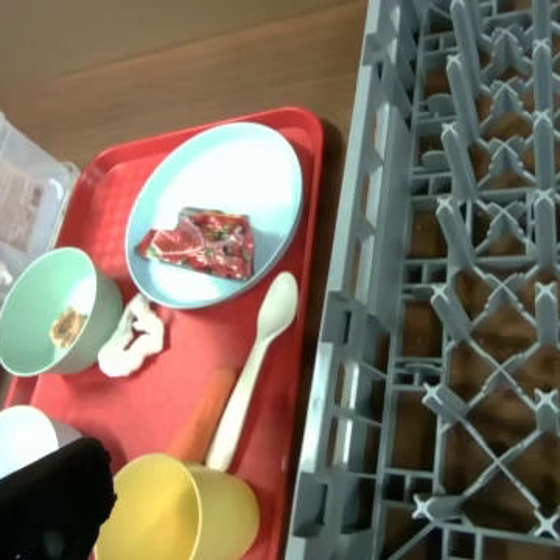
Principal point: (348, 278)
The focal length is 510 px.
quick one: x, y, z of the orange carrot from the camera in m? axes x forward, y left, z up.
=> [0.364, 0.115, -0.123]
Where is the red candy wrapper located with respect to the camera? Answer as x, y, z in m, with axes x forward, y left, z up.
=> [0.427, 0.118, 0.031]
